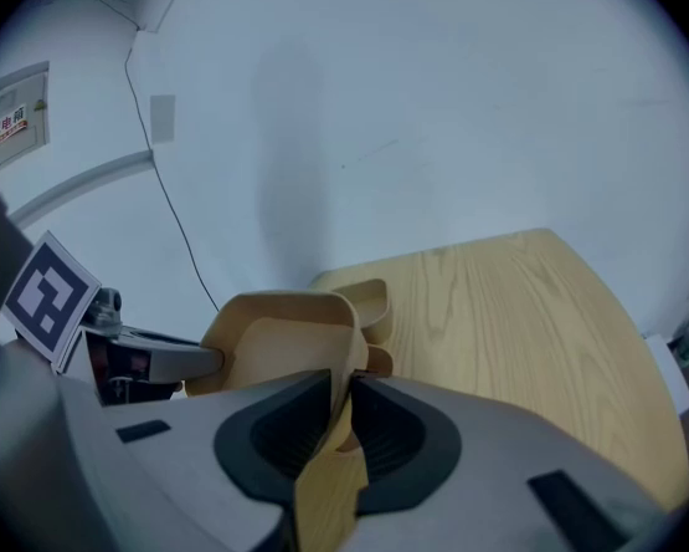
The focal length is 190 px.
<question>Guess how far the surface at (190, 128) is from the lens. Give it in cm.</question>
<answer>44.6 centimetres.</answer>
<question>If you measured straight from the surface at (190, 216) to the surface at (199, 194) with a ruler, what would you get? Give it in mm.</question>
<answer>96 millimetres.</answer>
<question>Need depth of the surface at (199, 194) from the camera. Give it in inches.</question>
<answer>23.4 inches.</answer>
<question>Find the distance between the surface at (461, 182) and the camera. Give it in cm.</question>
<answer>30.4 centimetres.</answer>
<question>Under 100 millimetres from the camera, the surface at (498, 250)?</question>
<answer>No.</answer>
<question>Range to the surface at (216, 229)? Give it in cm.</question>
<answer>66.0 centimetres.</answer>
